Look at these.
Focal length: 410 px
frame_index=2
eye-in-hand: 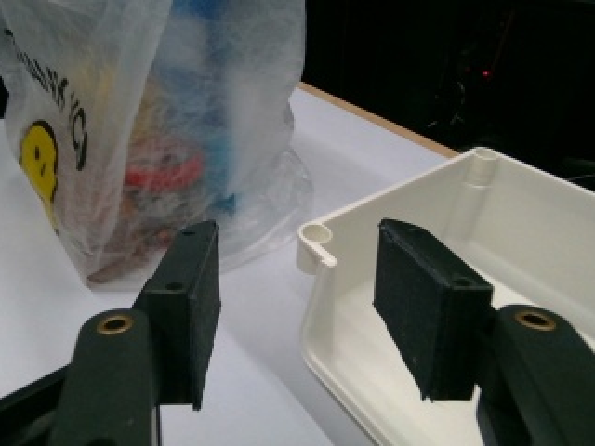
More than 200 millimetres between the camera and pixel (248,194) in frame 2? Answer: Yes.
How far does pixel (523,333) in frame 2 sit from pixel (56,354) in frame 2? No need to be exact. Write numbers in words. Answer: Two hundred sixty-four millimetres.
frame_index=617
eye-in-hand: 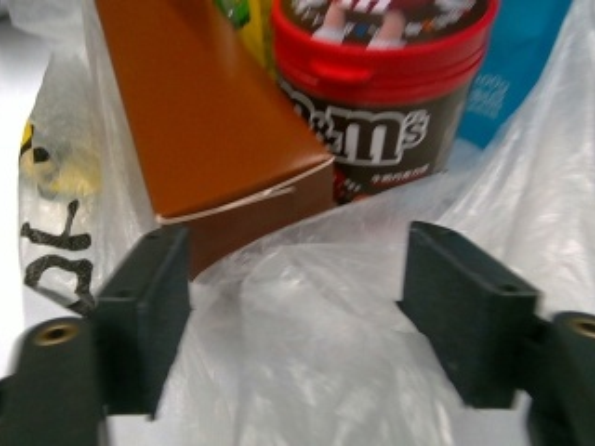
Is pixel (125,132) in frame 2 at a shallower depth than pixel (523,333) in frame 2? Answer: No.
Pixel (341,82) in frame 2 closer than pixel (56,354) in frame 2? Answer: No.
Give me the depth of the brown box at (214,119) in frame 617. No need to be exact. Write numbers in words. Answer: One hundred nineteen millimetres.
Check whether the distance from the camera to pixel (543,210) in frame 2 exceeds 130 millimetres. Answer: Yes.
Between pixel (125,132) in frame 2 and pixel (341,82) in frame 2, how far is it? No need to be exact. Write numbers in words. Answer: One thousand five hundred eleven millimetres.
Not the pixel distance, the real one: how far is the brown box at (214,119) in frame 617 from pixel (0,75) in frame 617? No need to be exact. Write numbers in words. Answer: Two hundred eighteen millimetres.
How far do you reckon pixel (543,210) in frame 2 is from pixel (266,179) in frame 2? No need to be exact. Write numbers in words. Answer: Two hundred nine millimetres.
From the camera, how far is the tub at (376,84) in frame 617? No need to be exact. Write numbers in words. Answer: One hundred nine millimetres.
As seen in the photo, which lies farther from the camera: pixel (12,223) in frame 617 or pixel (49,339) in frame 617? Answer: Pixel (12,223) in frame 617.
